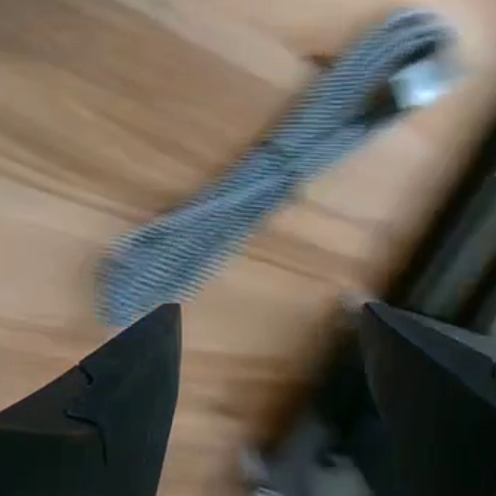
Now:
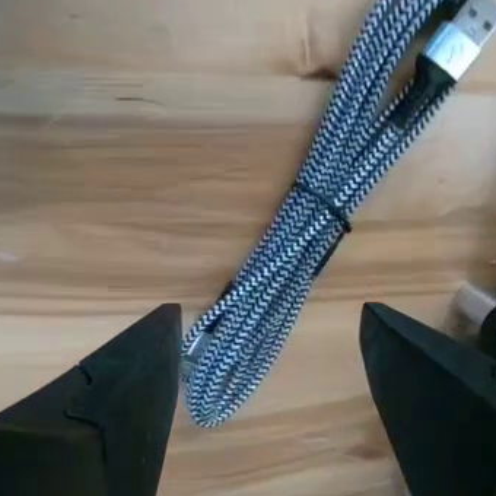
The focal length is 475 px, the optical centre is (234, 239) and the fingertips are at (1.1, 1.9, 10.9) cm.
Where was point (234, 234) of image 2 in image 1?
[193, 163]
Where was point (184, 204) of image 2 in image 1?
[164, 119]
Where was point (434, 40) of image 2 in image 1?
[405, 72]
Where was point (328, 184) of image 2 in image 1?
[293, 151]
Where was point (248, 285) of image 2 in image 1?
[195, 215]
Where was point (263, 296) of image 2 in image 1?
[204, 230]
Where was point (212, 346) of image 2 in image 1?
[142, 261]
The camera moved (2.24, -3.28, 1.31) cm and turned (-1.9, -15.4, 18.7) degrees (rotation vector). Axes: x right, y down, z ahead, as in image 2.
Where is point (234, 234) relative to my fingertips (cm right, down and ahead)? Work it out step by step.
In image 1: (193, 163)
Lens distortion: small
Without the rotation = (193, 163) rotated by (1.9, 15.4, -18.7) degrees = (294, 143)
Parallax in y = 143 - 234 = -91 px
Pixels from centre = 143 - 239 = -96 px
Depth = (focal length * move down - pixels from centre * move ahead) / parallax = (475 * (-3.28) - (-96) * 1.31) / (-91) = (-1558 - (-125.76)) / (-91) = -1432.24 / (-91) = 15.7 cm
Right of the camera = (x - centre x) * depth / focal length = (234 - 234) * 15.7 / 475 = 0.0 cm
Down from the camera = (y - centre y) * depth / focal length = (234 - 239) * 15.7 / 475 = -0.2 cm
Offset = (right, down, depth) - fingertips = (0.0, -0.2, 15.7) - (1.1, 1.9, 10.9) = (-1.1, -2.1, 4.8) cm
Between the fingers? no
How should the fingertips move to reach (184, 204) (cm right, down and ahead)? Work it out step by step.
In image 1: (164, 119)
Lens distortion: small
Without the rotation = (164, 119) rotated by (1.9, 15.4, -18.7) degrees = (253, 112)
Parallax in y = 112 - 204 = -92 px
Pixels from centre = 112 - 239 = -127 px
Depth = (focal length * move down - pixels from centre * move ahead) / parallax = (475 * (-3.28) - (-127) * 1.31) / (-92) = (-1558 - (-166.37)) / (-92) = -1391.63 / (-92) = 15.1 cm
Right of the camera = (x - centre x) * depth / focal length = (184 - 234) * 15.1 / 475 = -1.6 cm
Down from the camera = (y - centre y) * depth / focal length = (204 - 239) * 15.1 / 475 = -1.1 cm
Offset = (right, down, depth) - fingertips = (-1.6, -1.1, 15.1) - (1.1, 1.9, 10.9) = (-2.7, -3.0, 4.2) cm
Between the fingers? no
